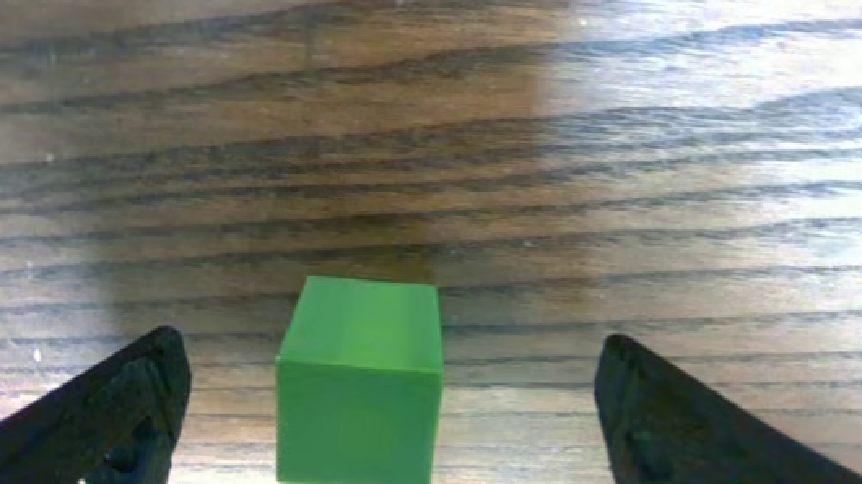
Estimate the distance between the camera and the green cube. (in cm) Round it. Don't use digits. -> Eight centimetres
